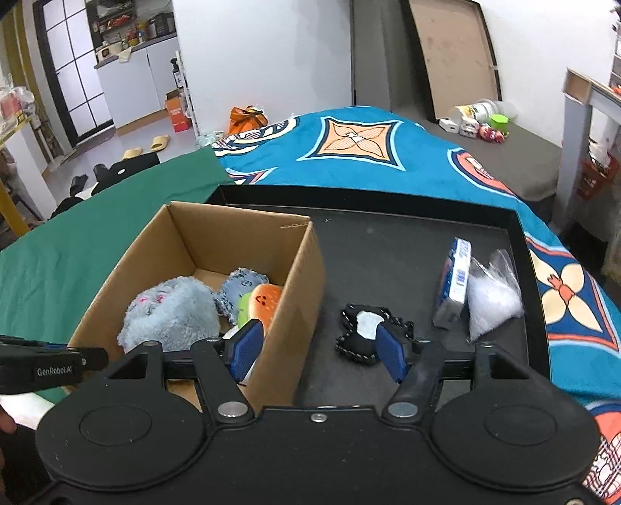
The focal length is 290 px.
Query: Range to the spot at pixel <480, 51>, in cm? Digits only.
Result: 64.9
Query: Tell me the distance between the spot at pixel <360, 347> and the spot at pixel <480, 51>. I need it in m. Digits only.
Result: 0.971
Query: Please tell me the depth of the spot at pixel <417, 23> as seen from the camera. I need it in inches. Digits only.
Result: 21.4
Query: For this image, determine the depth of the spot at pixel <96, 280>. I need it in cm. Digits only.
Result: 34.0
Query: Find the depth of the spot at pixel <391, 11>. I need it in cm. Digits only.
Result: 52.8
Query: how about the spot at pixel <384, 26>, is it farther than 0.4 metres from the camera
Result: Yes.
